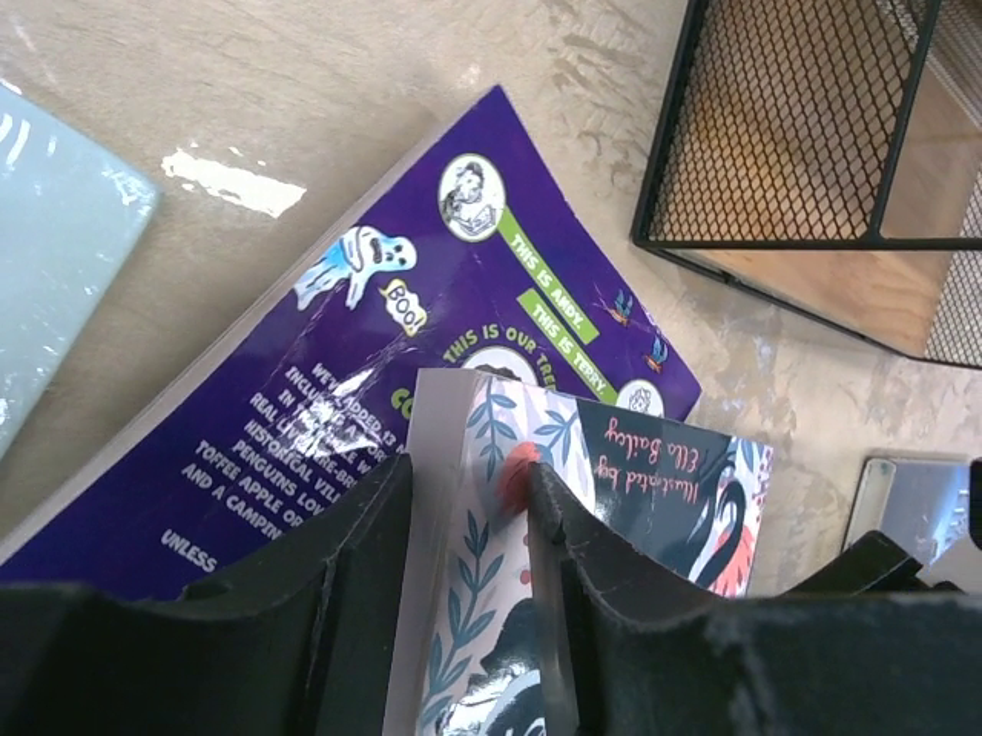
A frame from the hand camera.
- Moving the center of a region of interest from the light blue book located at column 77, row 207 over to the purple book located at column 462, row 264, is the horizontal move to the left or right?
- Right
- To protect a centred gripper from the light blue book located at column 77, row 207, on which side should a bumper pad go, left or right?
- Left
